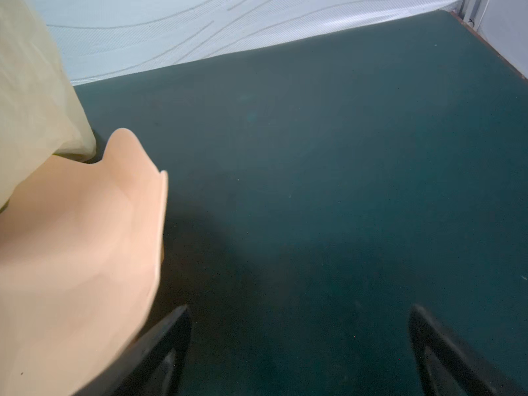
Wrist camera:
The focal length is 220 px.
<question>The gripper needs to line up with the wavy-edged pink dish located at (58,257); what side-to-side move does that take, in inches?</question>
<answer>left: 8.0 in</answer>
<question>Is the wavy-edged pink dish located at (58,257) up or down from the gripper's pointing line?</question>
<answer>down</answer>
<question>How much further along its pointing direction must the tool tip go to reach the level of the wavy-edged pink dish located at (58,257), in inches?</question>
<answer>roughly 3.4 in</answer>
